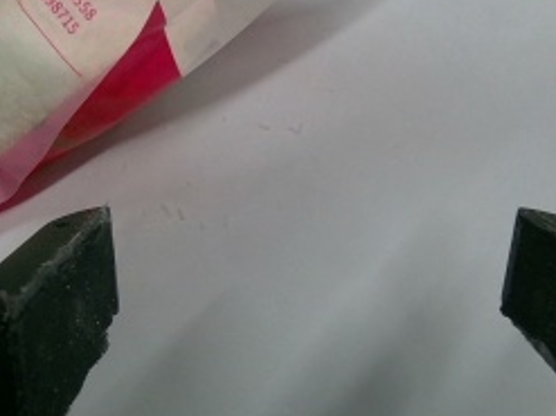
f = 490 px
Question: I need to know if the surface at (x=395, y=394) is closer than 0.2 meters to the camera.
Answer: yes

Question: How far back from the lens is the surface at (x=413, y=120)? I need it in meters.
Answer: about 0.170 meters

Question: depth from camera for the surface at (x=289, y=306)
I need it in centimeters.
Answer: about 13.0 centimeters

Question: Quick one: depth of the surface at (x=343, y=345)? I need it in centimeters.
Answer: about 12.6 centimeters

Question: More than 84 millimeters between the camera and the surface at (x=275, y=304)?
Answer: yes

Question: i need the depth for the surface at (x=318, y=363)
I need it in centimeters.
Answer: about 12.3 centimeters

